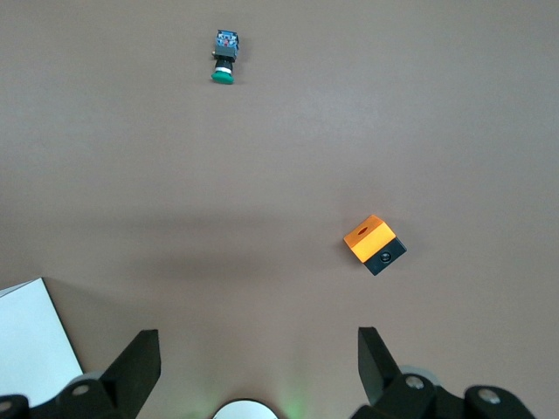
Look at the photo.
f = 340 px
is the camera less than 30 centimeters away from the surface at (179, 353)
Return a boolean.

false

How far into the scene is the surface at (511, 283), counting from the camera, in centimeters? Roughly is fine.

Roughly 66 centimeters.

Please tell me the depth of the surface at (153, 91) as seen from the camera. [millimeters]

It's roughly 600 millimeters from the lens.

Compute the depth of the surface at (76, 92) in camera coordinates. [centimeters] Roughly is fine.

Somewhere near 60 centimeters.

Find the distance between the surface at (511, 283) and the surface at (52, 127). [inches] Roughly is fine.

Approximately 36 inches.

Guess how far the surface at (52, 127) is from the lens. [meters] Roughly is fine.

About 0.61 meters from the camera.

